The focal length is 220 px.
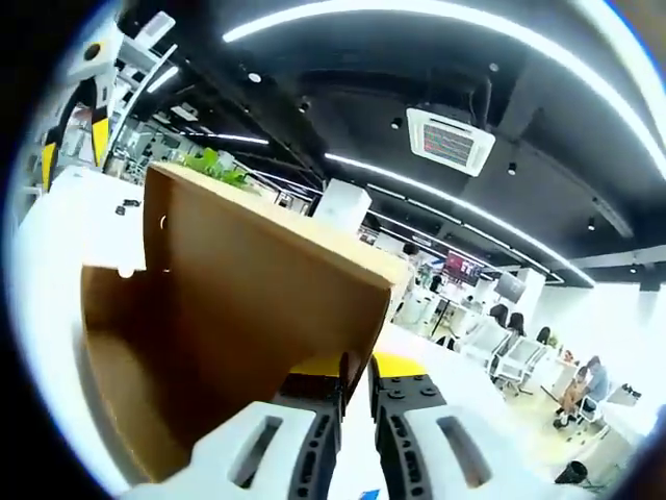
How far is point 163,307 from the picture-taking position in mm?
161

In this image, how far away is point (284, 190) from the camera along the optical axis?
17.324 feet

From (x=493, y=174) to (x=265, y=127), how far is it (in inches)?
163.68

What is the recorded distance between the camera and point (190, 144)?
4.603 metres

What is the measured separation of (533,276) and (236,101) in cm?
712.5

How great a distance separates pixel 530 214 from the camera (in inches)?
96.55

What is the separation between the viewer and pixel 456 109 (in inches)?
65.76

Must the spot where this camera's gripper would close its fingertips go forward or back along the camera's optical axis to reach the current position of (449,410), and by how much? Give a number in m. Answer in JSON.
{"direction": "back", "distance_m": 0.074}

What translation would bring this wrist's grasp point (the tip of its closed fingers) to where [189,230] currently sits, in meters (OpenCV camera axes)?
(-0.142, -0.074, 0.017)

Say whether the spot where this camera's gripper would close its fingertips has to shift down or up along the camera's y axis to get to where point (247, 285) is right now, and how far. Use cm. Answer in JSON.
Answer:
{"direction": "up", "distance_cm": 3.5}

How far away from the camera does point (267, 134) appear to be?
3.951 meters

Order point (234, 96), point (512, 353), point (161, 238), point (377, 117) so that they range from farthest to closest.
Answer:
point (234, 96) → point (377, 117) → point (512, 353) → point (161, 238)

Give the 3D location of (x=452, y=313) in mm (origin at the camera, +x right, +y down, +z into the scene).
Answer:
(2290, 1314, 4404)

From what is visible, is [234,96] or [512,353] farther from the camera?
[234,96]

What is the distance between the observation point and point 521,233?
3.082m

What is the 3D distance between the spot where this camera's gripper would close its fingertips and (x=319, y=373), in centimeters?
4.5

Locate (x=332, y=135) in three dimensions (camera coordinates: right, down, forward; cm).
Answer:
(-28.4, -198.9, 332.1)

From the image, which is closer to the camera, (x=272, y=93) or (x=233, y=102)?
(x=272, y=93)

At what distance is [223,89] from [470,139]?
398.0 cm

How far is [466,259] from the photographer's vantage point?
9.550ft

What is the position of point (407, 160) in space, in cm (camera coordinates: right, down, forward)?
(89.9, -144.3, 311.5)

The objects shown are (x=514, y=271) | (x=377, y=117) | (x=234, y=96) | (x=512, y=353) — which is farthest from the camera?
(x=514, y=271)

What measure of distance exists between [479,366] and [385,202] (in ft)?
14.860

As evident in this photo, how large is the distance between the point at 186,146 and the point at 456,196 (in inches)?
276.27

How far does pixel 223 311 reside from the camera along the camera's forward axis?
14.0cm

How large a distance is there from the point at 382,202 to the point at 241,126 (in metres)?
3.705

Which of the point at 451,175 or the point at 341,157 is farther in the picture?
the point at 341,157
